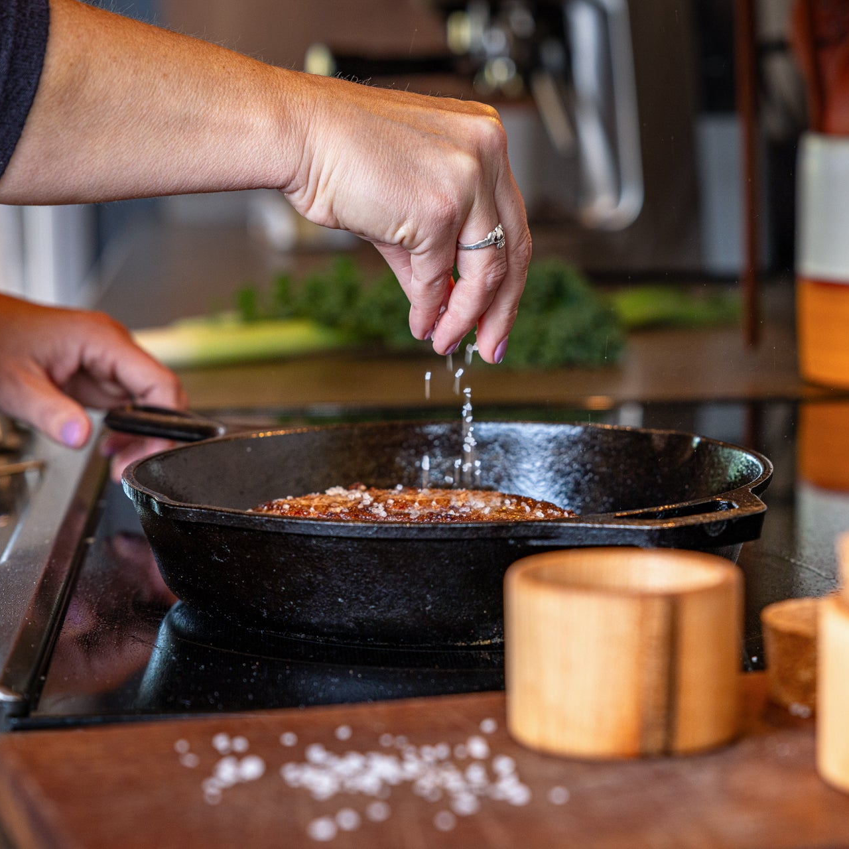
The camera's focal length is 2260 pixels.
[INFO] the pile of coarse salt at (378, 775) distance to camera: 73.5 centimeters.
[INFO] true length of the browned crust on meat: 13.6 centimeters.
[INFO] the pile of coarse salt at (378, 775) len: 12.7 centimeters.
